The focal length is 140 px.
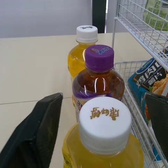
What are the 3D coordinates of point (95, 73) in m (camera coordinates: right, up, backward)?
(0.012, 0.011, -0.141)

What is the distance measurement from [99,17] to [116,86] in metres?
0.655

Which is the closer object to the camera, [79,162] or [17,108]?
[79,162]

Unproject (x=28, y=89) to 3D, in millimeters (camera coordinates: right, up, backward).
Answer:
(-132, -13, -336)

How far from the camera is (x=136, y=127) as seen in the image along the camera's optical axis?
233mm

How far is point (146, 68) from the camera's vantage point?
245 millimetres

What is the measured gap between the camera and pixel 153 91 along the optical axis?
20.6 cm

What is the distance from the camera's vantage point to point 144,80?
0.775 ft

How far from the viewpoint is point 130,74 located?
1.105 ft

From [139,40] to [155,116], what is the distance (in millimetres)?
115

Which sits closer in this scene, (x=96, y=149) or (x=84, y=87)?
(x=96, y=149)

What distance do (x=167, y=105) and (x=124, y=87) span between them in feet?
0.281

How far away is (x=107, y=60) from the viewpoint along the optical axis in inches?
5.19

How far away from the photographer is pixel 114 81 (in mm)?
147

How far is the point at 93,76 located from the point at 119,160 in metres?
0.085

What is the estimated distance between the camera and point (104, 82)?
0.143 meters

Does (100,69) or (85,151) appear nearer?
(85,151)
